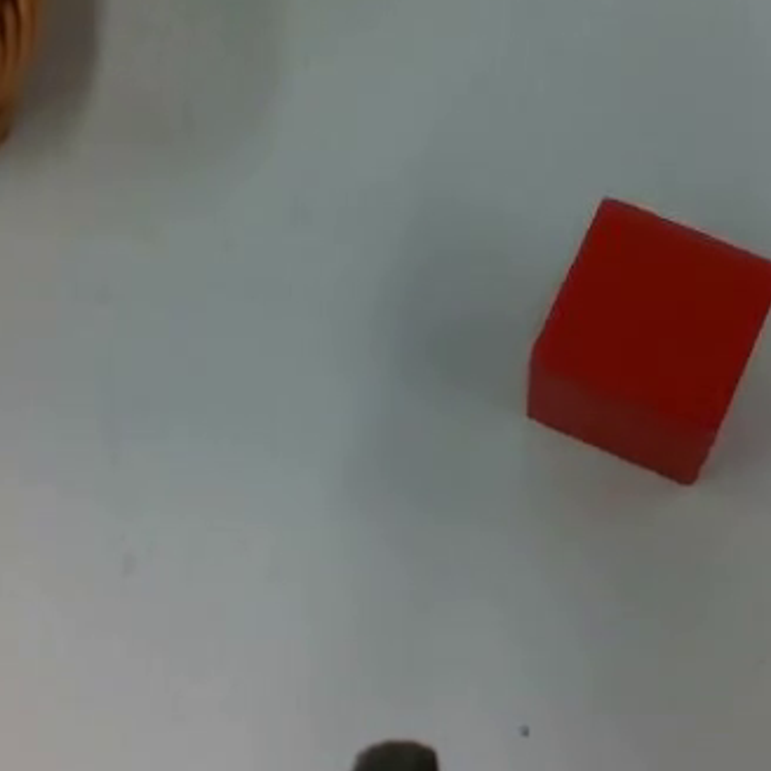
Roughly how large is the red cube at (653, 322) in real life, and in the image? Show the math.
Physical size ~ 6.2 cm
Opposite edges: (601, 448), (692, 231)
Size in pixels = sqrt((692 - 601)**2 + (448 - 231)**2) = 235 px
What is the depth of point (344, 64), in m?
0.42
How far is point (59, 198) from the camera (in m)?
0.41
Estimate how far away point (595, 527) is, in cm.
37.7
